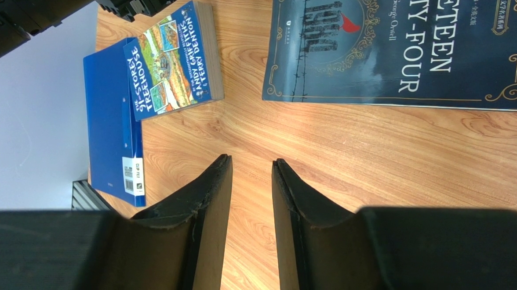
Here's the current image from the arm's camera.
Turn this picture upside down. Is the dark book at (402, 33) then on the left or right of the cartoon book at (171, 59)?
Left
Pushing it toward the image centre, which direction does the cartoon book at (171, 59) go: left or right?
Right
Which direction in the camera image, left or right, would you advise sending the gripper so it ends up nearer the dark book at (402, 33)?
Right
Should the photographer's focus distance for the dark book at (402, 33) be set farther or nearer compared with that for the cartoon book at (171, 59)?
Nearer
